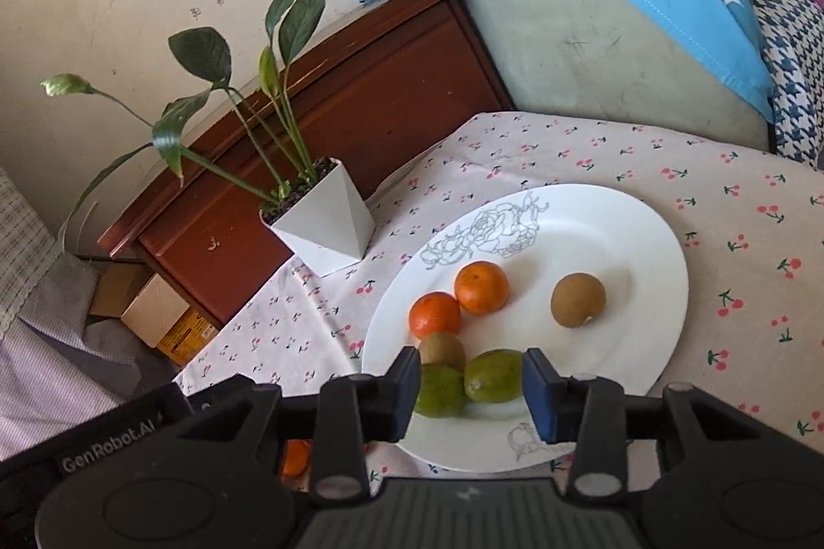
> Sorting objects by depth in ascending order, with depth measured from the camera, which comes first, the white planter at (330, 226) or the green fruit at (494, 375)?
The green fruit.
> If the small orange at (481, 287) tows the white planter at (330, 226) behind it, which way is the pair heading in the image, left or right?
Right.
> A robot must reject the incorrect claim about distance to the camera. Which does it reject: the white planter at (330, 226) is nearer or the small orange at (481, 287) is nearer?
The white planter is nearer.
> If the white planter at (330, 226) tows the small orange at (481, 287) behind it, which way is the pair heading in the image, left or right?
Left.
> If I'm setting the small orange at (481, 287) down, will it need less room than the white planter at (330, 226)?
Yes.
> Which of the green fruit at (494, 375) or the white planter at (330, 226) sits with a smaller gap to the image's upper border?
The white planter.
